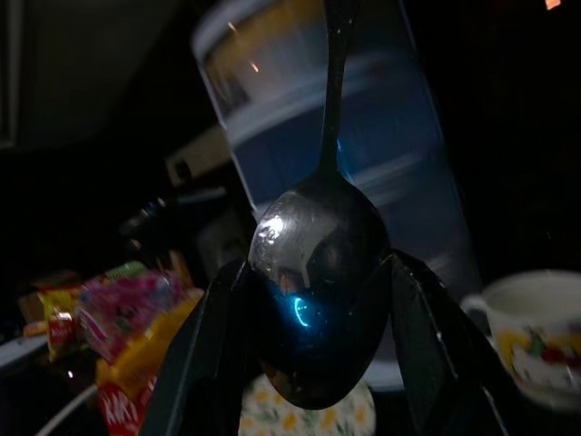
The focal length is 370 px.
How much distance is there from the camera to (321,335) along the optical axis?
94 millimetres

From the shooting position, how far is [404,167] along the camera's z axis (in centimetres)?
37.4

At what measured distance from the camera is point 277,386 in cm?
10.1

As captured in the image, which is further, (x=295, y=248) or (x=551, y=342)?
(x=551, y=342)

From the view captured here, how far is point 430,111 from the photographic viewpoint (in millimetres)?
375

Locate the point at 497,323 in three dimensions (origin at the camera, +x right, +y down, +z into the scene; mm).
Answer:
(164, 89, 299)

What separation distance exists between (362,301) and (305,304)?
1.5 cm

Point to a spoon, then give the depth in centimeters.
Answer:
(318, 292), 9.5 centimeters

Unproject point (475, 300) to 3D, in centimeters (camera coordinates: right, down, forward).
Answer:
(16.7, 8.0, 34.1)

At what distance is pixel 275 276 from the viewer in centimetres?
9.8

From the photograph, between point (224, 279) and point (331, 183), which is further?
point (331, 183)

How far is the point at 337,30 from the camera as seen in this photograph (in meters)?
0.10

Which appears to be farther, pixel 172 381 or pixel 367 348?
pixel 367 348

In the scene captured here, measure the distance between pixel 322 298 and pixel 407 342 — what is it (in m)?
0.02

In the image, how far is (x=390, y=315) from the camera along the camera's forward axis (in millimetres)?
100

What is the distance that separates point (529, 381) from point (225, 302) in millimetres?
312

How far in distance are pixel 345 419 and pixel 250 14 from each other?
1.209ft

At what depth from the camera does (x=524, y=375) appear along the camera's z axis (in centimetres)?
29.3
